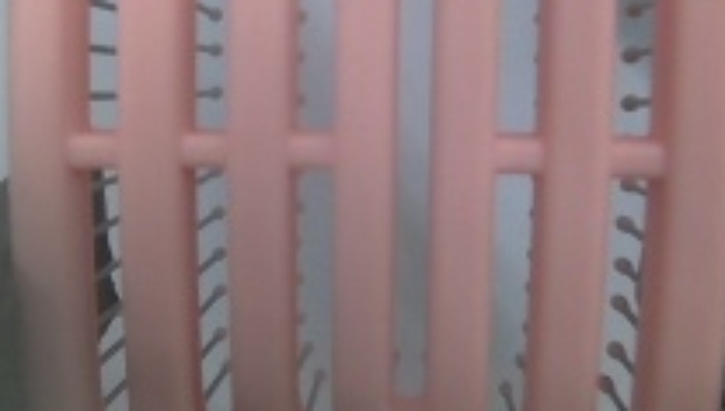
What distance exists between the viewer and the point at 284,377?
6.2 centimetres

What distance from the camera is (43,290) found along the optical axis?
0.205ft

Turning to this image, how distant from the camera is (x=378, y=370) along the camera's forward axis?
0.202 ft

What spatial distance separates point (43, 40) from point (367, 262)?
3.1cm

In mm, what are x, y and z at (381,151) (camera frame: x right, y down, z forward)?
(1, -4, 59)

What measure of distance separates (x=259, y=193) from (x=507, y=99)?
125mm

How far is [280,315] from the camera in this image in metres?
0.061

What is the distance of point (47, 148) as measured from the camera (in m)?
0.059

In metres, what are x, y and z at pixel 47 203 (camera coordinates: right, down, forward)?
(-0.026, 0.000, 0.061)

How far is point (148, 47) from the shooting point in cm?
5.9

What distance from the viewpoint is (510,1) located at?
177mm

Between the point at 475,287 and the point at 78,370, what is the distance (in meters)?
0.035

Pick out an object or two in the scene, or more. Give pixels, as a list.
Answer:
- hairbrush (440, 148)

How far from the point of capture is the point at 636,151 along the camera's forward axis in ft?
0.196
